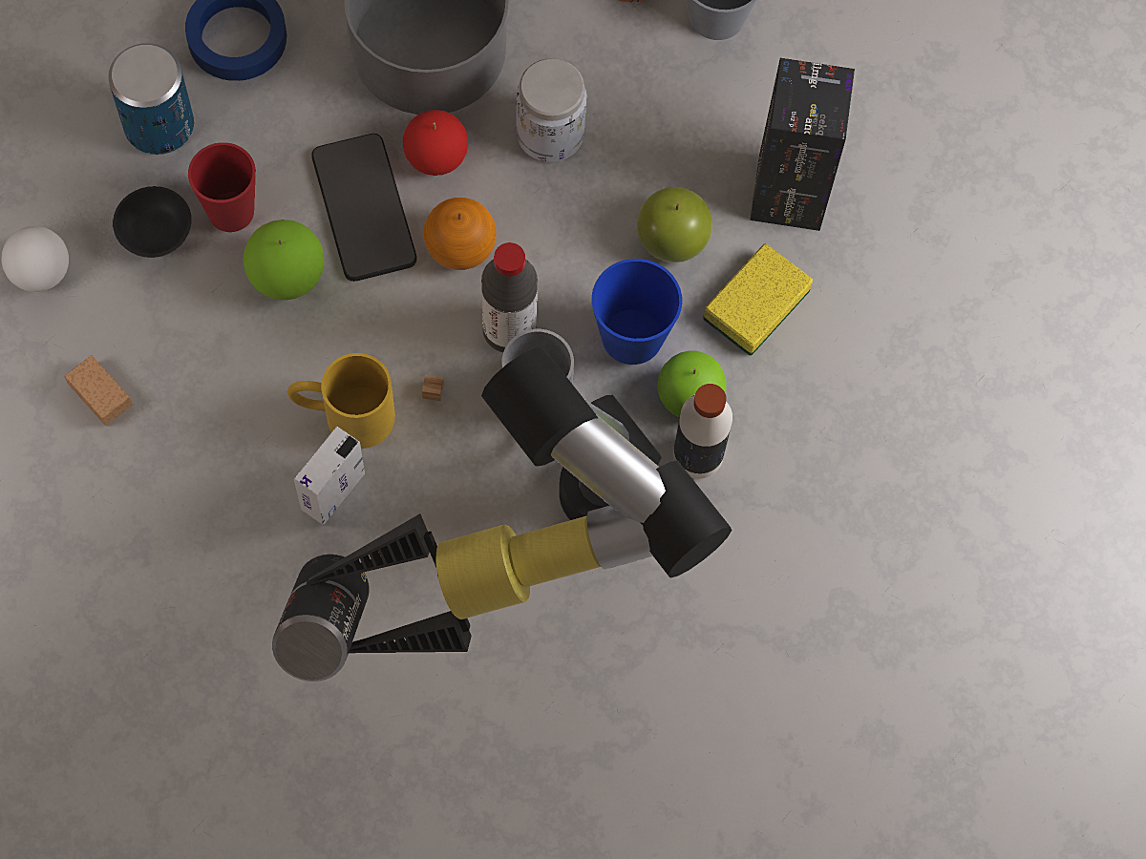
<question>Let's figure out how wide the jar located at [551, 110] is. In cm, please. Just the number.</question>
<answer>7</answer>
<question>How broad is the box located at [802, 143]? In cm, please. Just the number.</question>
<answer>8</answer>
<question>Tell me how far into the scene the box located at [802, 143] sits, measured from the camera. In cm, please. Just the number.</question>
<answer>230</answer>
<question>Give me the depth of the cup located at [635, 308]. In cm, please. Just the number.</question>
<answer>242</answer>
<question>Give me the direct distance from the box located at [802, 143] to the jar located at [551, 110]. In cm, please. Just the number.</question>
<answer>27</answer>
